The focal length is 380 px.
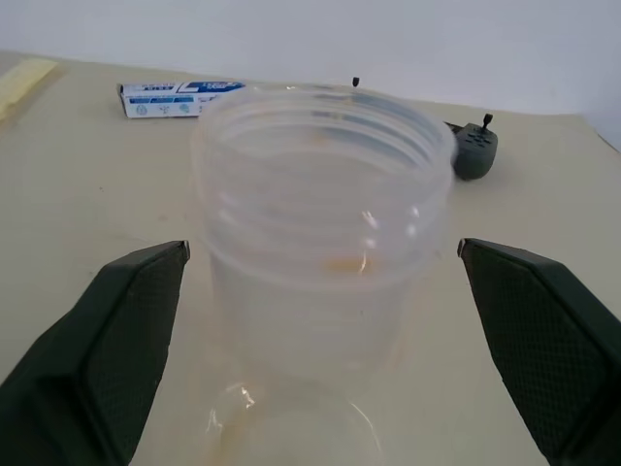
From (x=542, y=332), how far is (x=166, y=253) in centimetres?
7.9

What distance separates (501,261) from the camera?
0.083 metres

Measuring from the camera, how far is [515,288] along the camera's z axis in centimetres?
7.7

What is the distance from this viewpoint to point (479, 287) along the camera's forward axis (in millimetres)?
93

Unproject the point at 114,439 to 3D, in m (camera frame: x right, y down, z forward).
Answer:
(-0.031, 0.034, 0.062)

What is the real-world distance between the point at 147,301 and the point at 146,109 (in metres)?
0.469

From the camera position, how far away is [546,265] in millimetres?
74

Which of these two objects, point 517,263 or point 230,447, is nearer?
point 517,263

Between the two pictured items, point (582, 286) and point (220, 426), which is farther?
point (220, 426)

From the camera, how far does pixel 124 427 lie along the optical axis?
0.065m

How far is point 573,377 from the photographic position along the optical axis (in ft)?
0.203

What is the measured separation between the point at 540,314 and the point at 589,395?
15 millimetres

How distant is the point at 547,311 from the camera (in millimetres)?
68

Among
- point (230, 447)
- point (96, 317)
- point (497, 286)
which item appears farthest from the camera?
point (230, 447)

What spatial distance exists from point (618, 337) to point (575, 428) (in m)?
0.016

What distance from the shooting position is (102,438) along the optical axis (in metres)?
0.060

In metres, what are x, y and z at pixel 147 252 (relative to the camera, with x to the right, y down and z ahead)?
(-0.036, 0.005, 0.087)
